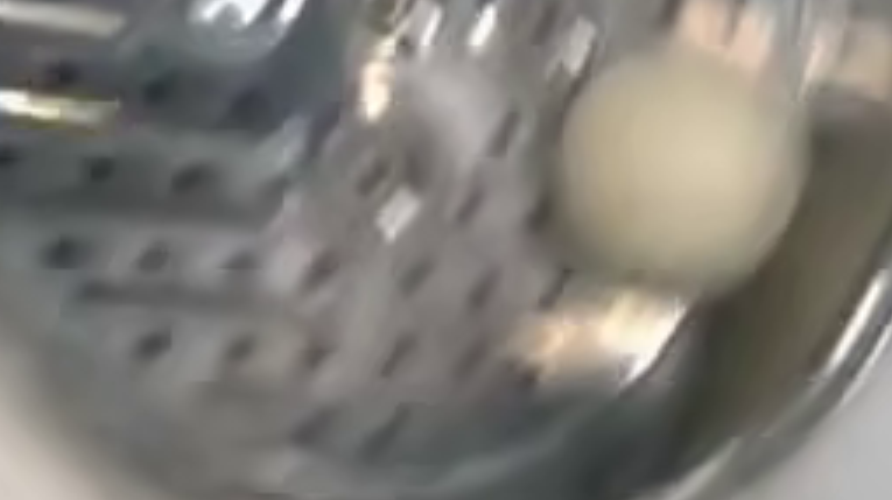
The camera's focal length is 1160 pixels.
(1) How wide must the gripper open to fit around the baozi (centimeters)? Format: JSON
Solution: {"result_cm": 6.8}
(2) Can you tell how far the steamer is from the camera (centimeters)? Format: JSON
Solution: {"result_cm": 30.9}
